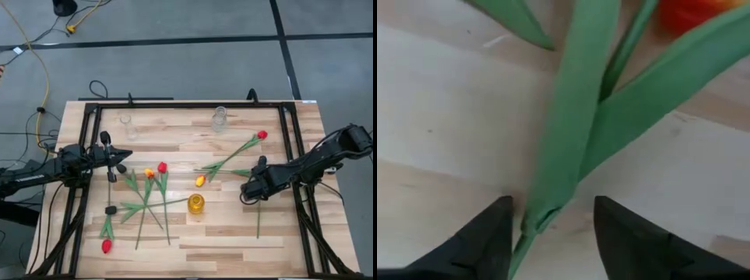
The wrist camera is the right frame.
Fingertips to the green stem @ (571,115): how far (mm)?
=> It's 38 millimetres.
